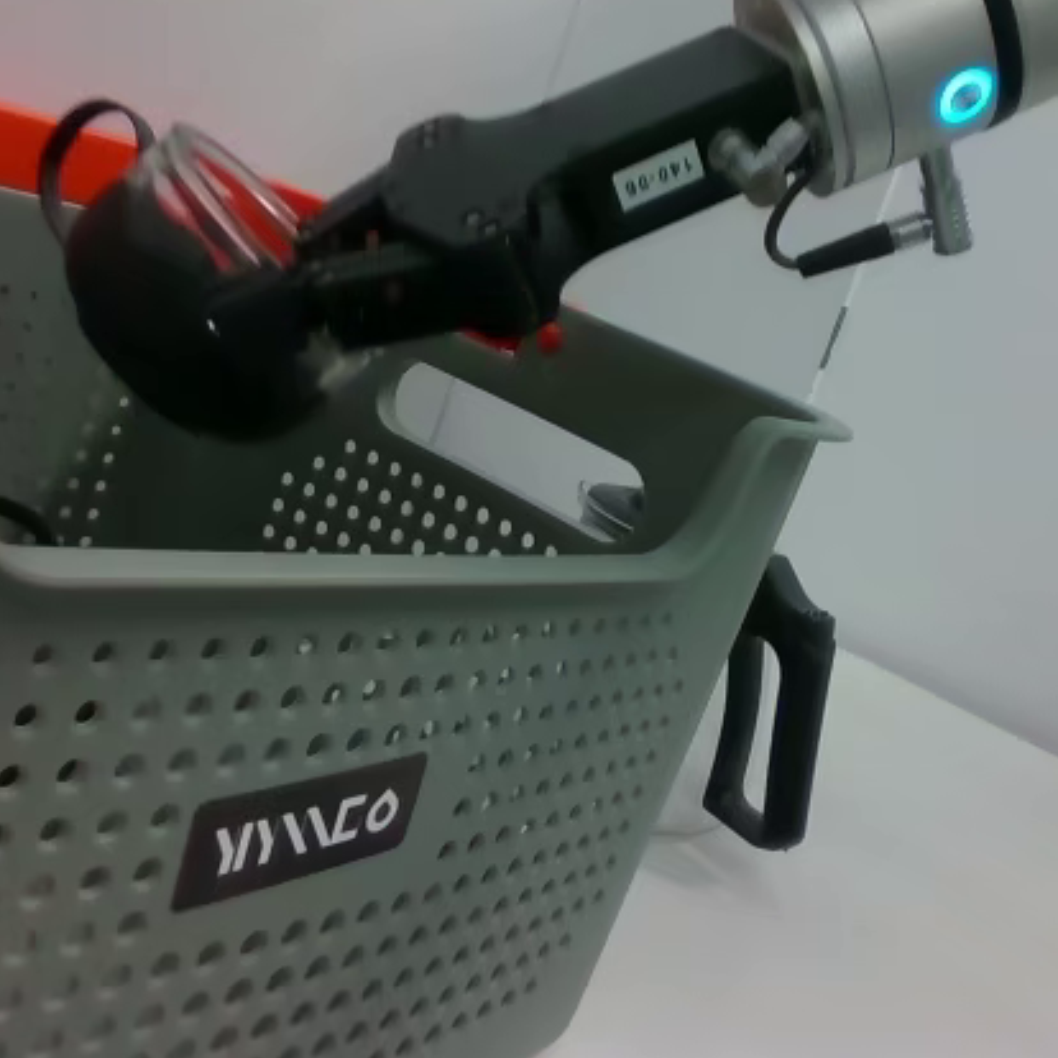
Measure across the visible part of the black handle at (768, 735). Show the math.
Physical span ~ 10.0 cm
Opposite edges: (750, 841), (796, 580)
Span in pixels = sqrt((796 - 750)**2 + (841 - 580)**2) = 265 px
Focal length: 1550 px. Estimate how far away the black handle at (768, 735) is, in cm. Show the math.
Depth = focal length * physical span / span in pixels = 1550 * 10.0 / 265 = 58.5 cm
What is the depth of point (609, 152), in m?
0.380
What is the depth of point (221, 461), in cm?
54.0
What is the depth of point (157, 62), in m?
0.513
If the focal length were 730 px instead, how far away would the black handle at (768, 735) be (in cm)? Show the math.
Depth = focal length * physical span / span in pixels = 730 * 10.0 / 265 = 27.5 cm
